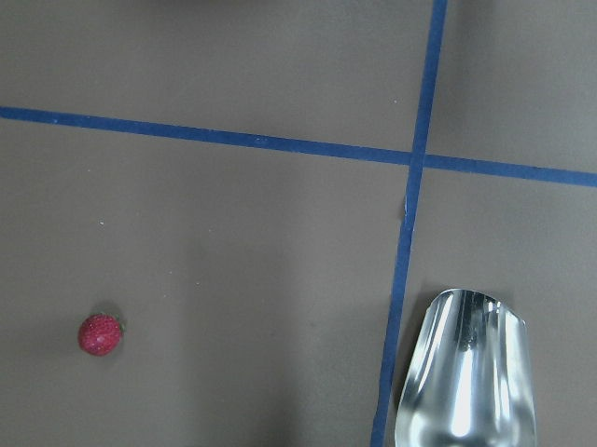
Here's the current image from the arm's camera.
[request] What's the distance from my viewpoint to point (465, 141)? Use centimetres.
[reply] Point (465, 141) sits 32.4 centimetres from the camera.
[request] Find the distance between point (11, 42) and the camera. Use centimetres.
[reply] Point (11, 42) appears at a camera distance of 34.2 centimetres.
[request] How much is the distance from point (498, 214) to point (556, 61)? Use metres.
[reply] Straight-line distance, point (498, 214) to point (556, 61): 0.119 metres.
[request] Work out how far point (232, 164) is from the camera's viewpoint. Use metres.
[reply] The distance between the lens and point (232, 164) is 0.337 metres.
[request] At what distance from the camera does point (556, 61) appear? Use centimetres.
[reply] The depth of point (556, 61) is 31.6 centimetres.
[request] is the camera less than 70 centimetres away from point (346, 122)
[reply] Yes
